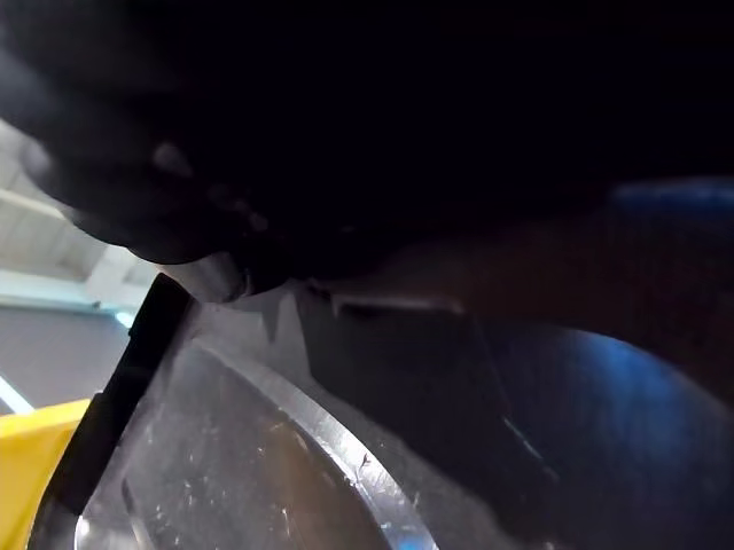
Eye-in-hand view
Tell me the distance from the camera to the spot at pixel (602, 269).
0.06 meters.
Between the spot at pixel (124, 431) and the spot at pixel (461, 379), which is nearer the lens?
The spot at pixel (461, 379).
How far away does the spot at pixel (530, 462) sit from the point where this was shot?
0.08 meters.
